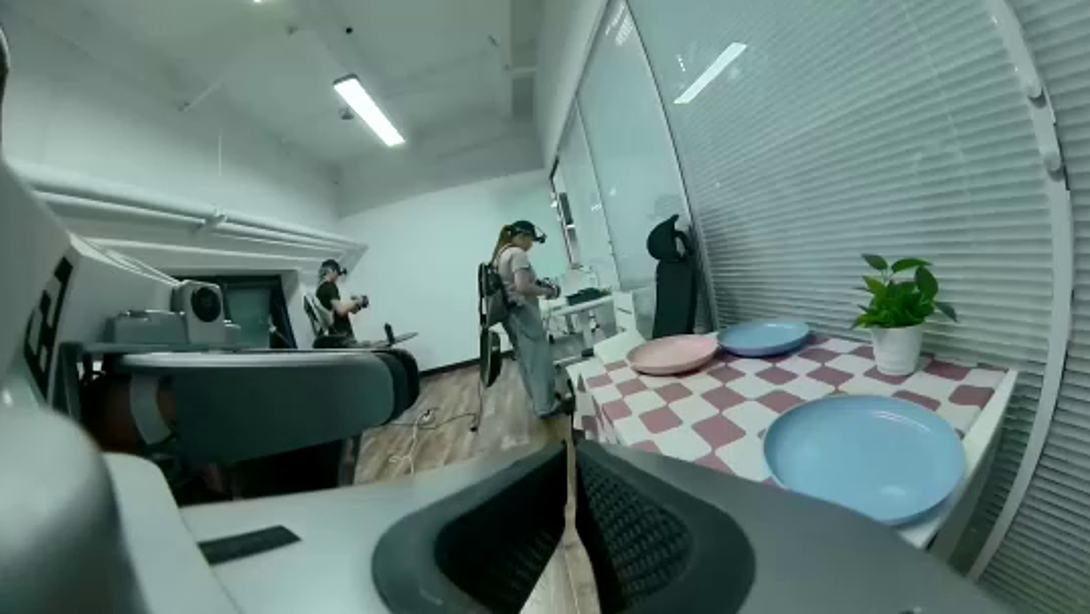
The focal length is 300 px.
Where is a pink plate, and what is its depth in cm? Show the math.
Pixel: (667, 355)
Opposite edges: (629, 360), (715, 349)
Apparent span = sqrt((715 - 629)^2 + (360 - 349)^2) = 87 px
Actual span: about 23.8 cm
Distance from the camera = focal length * actual span / apparent span = 300 * 23.8 / 87 = 82.1 cm
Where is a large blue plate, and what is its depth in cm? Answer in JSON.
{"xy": [756, 339], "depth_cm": 77.2}
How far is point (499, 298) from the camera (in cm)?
217.7
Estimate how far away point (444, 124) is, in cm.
369.5
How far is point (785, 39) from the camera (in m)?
0.54
